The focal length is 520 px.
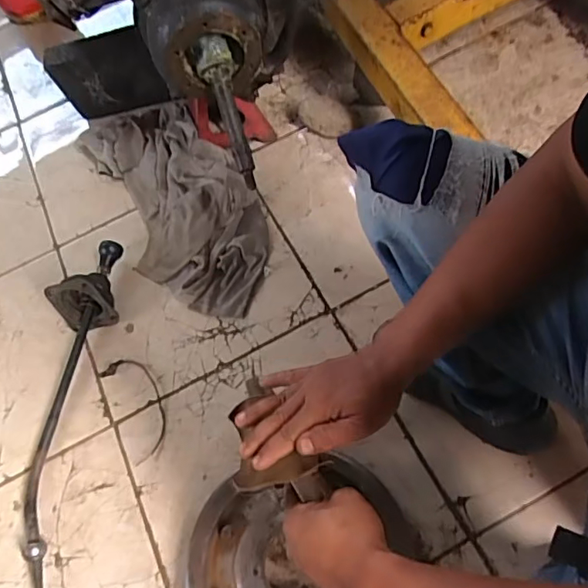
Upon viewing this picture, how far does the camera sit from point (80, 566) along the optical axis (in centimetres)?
76.6

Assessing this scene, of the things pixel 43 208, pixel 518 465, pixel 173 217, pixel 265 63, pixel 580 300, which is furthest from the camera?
pixel 43 208

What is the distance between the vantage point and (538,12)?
39.54 inches

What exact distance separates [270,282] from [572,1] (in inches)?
30.83

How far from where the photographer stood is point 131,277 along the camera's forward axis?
98.8cm

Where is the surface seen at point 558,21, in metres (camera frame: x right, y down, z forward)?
(0.500, -0.516, 0.982)

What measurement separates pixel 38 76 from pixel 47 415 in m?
0.84

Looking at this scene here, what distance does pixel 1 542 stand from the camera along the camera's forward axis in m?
0.80

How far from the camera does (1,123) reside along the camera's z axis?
122.3cm

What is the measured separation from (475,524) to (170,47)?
2.567 feet

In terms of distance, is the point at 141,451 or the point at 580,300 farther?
the point at 141,451

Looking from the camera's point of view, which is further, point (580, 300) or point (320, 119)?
point (320, 119)

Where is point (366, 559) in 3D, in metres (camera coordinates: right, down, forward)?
(0.055, 0.199, 0.388)

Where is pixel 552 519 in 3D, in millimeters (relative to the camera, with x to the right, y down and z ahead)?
(342, 299, 681)

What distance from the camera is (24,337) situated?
953 mm

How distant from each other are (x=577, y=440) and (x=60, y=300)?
2.748ft

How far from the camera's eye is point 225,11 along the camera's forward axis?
0.71 meters

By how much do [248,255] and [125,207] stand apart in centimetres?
29.8

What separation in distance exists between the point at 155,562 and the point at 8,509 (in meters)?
0.26

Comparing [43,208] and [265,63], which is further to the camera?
[43,208]

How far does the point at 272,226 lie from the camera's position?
97.7cm

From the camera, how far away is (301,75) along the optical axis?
1143 millimetres

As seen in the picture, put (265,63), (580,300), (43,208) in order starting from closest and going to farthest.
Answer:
1. (580,300)
2. (265,63)
3. (43,208)
